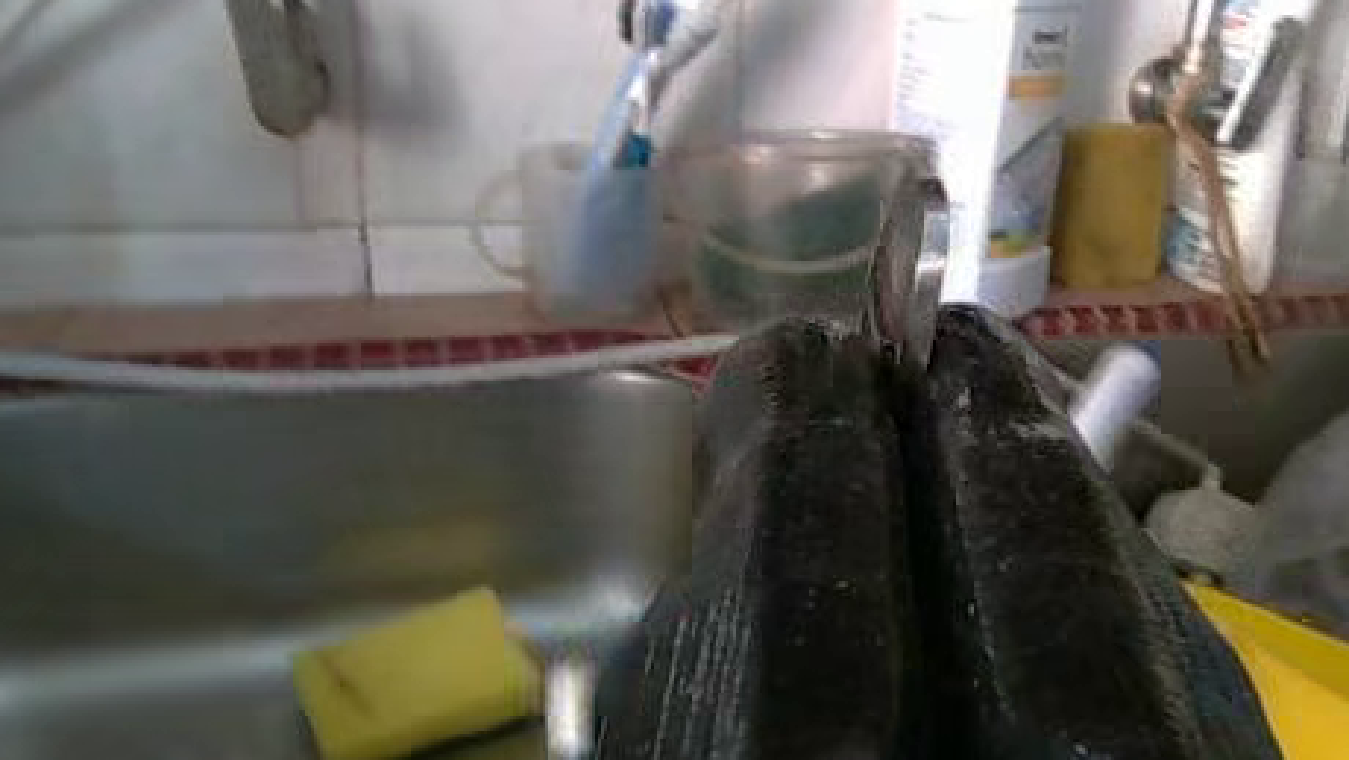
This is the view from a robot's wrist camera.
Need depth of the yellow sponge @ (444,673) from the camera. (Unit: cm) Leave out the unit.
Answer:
52.8
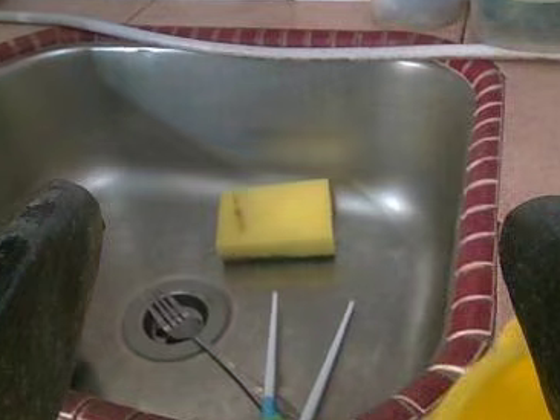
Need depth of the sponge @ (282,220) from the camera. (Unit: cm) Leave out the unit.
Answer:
50.3
